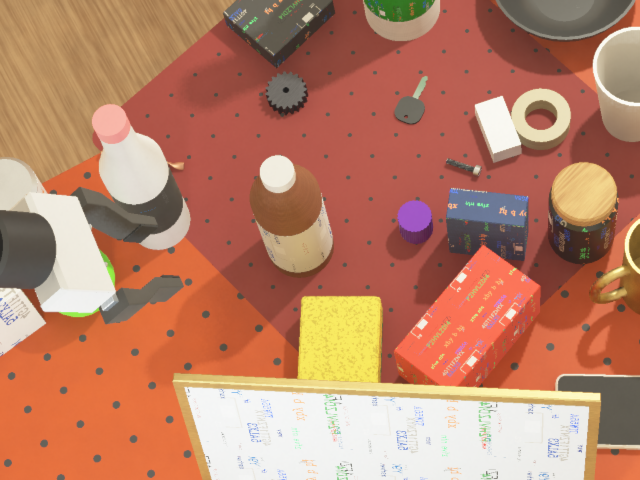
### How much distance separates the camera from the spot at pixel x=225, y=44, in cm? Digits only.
181

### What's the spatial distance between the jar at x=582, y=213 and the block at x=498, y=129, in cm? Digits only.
17

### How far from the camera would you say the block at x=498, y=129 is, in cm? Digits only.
172

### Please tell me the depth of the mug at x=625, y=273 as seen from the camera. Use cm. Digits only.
159

